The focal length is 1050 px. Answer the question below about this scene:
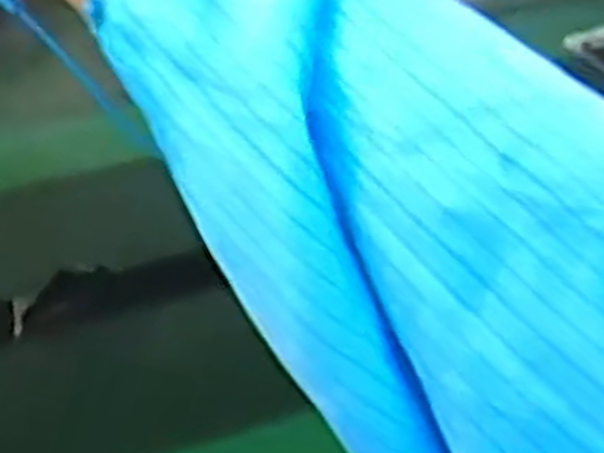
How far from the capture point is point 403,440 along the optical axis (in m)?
0.225

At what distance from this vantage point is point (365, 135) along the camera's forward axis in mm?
225

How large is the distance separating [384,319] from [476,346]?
2.3cm

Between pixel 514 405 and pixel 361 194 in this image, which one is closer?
pixel 514 405

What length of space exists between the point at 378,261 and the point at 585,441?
57 mm

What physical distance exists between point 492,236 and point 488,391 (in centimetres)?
3.1

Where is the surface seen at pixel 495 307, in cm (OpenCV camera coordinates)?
(3.8, 1.6, 20.6)

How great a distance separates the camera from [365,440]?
23.2cm

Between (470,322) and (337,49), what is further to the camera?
(337,49)

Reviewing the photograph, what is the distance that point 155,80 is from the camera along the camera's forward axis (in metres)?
0.244

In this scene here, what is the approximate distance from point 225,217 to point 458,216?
0.180ft

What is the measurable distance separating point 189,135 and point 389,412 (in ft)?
0.246

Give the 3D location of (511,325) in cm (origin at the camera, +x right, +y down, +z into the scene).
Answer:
(4.1, 1.9, 20.4)

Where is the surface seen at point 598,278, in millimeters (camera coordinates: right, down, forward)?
(56, 10, 198)

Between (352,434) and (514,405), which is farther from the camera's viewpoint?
(352,434)

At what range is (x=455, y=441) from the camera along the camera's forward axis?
21.5 cm

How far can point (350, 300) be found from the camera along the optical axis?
0.750ft

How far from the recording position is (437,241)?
0.215 m

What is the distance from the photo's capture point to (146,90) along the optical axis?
9.66 inches

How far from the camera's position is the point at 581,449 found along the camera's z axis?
0.194 meters
